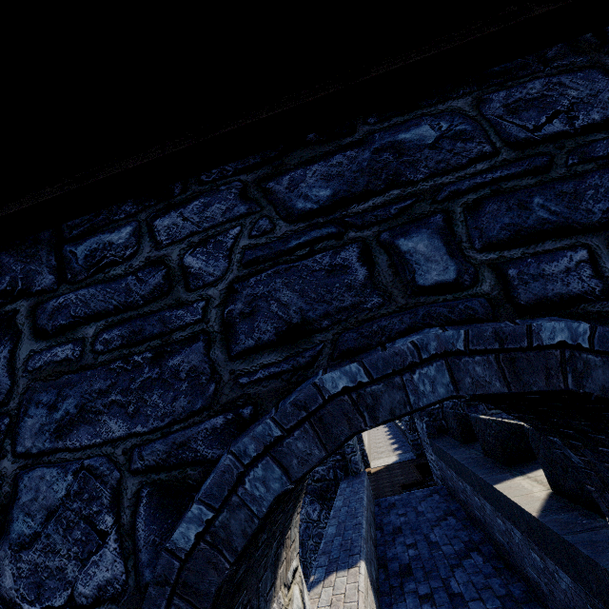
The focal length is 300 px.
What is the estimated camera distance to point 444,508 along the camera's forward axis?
936cm

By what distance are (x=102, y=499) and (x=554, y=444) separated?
3622 millimetres

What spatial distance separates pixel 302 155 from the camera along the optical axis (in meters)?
1.92

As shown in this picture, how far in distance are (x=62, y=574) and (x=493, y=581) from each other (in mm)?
7400

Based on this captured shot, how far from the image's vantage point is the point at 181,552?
4.35ft

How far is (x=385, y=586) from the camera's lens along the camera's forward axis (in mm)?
6344

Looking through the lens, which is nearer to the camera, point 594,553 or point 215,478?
point 215,478

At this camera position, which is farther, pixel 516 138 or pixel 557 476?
pixel 557 476

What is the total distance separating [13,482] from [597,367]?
291 centimetres

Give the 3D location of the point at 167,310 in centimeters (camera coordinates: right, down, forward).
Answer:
(-81, 4, 180)

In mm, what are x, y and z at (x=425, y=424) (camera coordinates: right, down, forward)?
(4688, 4651, 11766)

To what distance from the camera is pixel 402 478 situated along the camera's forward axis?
598 inches

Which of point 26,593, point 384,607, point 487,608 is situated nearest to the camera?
point 26,593

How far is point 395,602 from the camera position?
579 cm

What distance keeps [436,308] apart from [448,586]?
733 cm

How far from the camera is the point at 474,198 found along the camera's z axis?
1.61m

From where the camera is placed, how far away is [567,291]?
4.60 ft

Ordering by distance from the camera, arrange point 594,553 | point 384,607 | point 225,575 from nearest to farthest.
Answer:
point 225,575 < point 594,553 < point 384,607

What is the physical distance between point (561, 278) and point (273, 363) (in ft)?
4.72

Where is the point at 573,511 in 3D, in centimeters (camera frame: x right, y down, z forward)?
(359, 277, 407)

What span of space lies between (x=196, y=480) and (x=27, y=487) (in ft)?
3.31

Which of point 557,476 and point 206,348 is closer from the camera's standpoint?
point 206,348

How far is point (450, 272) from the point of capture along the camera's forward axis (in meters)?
1.53
